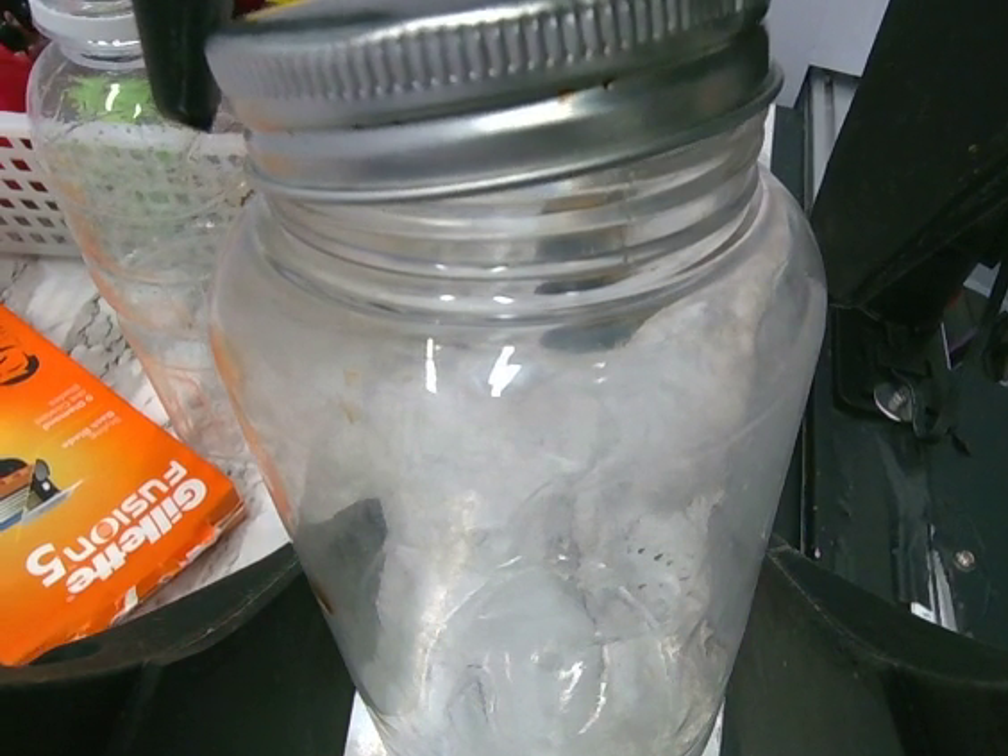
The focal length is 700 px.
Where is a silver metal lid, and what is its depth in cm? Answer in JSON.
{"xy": [370, 99], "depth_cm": 5.1}
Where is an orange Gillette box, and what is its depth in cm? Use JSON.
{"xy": [109, 504], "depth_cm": 27.7}
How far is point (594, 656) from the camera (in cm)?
8.4
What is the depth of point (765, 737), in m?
0.108
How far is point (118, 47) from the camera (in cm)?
17.8
